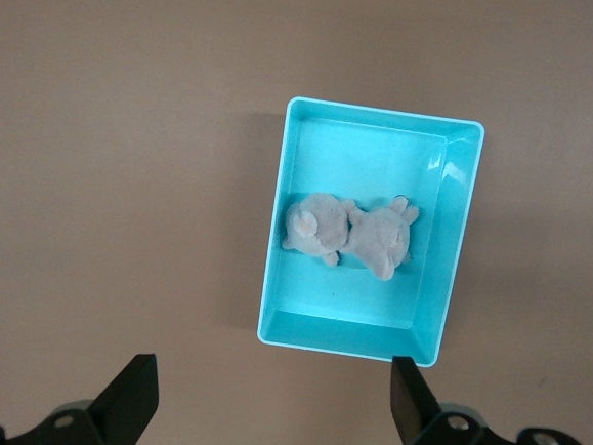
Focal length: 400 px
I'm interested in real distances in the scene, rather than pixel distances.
Quick check: how far is the spot at (194, 248) from the spot at (541, 348)? 56.8 cm.
Range to the spot at (104, 350)? 64.6 cm.
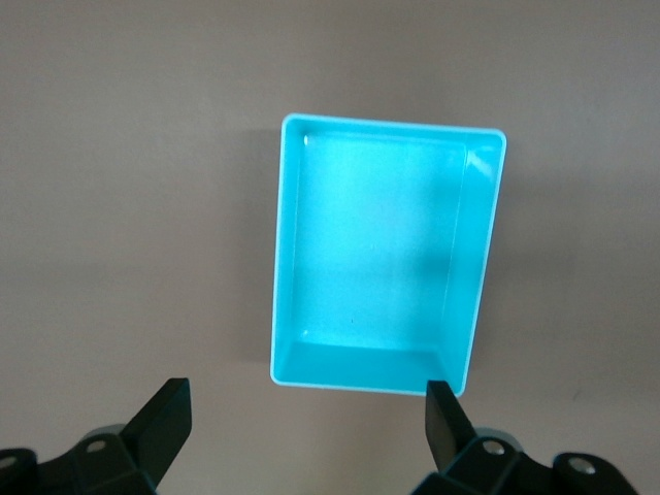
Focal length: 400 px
Quick check: how far is the spot at (596, 80) from the spot at (66, 441)? 93.3 cm.
Range to the spot at (332, 410)? 61.6 cm.
